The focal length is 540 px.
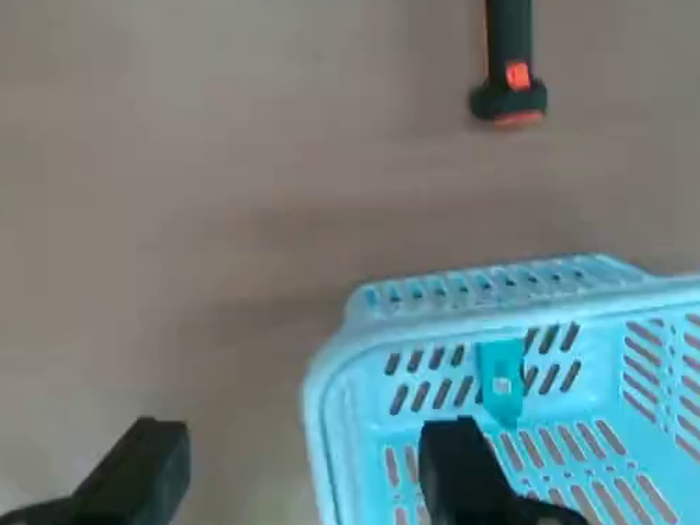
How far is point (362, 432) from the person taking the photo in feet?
1.756

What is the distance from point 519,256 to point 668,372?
15.7 centimetres

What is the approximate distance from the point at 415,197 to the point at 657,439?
0.304 metres

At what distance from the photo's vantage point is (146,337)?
0.516m

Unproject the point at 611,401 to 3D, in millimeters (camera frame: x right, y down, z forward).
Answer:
(262, 140, 545)

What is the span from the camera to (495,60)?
395mm

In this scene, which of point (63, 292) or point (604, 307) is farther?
point (63, 292)

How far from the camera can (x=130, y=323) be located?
51.0 centimetres

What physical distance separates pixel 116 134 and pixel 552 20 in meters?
0.378

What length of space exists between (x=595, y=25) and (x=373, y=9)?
186 millimetres

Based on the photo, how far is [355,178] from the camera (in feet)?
1.566

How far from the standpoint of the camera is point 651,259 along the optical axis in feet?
1.695

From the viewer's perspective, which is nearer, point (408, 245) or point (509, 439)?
point (408, 245)

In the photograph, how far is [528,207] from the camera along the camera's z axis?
1.621 feet

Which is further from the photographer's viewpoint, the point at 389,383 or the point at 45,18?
the point at 389,383

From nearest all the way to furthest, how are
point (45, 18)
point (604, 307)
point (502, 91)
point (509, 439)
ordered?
point (604, 307), point (502, 91), point (45, 18), point (509, 439)

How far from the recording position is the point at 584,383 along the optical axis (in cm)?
55.3

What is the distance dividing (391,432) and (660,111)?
0.390m

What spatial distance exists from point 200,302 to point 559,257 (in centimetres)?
34.0

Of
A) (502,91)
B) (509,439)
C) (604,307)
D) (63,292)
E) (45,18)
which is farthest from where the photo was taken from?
(509,439)

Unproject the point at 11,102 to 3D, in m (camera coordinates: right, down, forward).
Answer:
(-0.283, -0.134, 0.444)

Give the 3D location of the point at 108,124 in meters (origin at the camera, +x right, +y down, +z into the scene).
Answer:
(-0.206, -0.117, 0.453)

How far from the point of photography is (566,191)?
491mm
